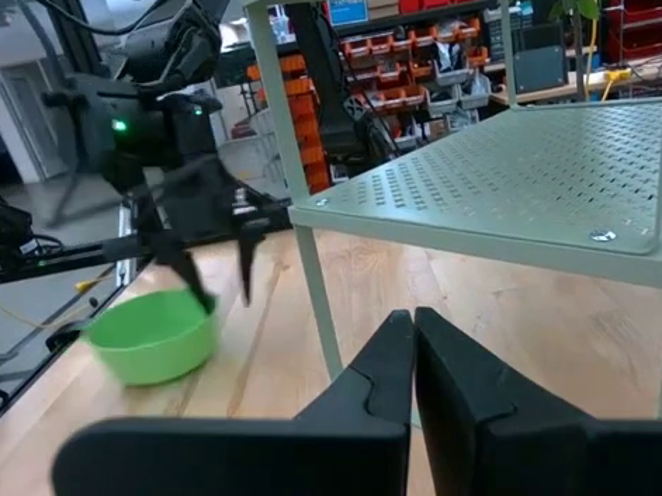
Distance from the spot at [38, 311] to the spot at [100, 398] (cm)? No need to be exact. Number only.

320

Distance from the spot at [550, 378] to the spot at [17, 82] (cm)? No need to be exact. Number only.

472

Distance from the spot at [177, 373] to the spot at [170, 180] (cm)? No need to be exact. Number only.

18

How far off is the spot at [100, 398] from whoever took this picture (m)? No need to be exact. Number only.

0.44

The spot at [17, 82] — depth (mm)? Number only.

3890

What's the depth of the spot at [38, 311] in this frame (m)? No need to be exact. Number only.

3.13

